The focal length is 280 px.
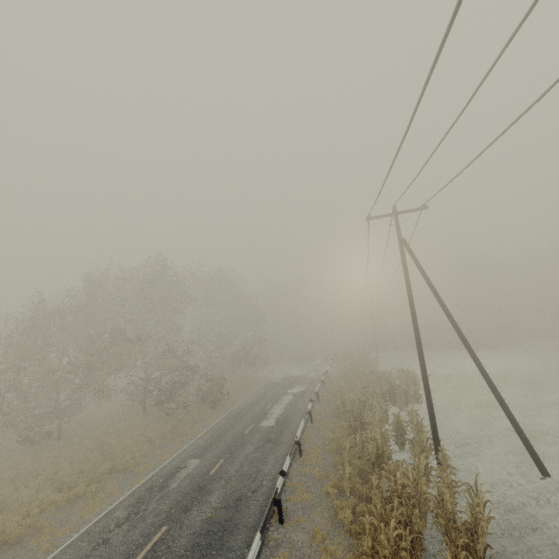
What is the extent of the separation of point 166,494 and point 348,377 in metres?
22.5

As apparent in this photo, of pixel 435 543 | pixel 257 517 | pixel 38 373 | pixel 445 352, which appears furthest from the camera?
pixel 445 352

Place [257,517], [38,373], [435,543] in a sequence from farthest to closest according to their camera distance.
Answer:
[38,373]
[257,517]
[435,543]

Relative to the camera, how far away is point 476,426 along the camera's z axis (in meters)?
16.9

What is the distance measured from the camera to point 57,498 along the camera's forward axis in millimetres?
13125

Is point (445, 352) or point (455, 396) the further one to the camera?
point (445, 352)

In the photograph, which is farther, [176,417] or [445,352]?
[445,352]

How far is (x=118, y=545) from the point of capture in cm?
977

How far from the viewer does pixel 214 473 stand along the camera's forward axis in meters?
13.9

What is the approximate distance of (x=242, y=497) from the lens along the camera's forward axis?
38.4 feet

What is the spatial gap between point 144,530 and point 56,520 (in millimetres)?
5235

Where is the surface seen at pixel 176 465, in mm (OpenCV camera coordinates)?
(-5694, 10298, 15508)

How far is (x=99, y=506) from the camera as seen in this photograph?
1270cm

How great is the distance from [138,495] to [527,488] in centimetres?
1644

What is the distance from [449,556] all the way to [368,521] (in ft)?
7.31

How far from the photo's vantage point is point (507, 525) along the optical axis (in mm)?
9250

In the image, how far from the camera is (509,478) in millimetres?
11680

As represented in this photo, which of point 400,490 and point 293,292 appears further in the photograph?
point 293,292

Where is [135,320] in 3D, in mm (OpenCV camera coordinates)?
(-13325, 3848, 25922)

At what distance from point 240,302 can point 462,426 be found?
100 feet

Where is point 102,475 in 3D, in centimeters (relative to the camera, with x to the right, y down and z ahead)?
(-1007, 1116, 1591)

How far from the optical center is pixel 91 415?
30.4m
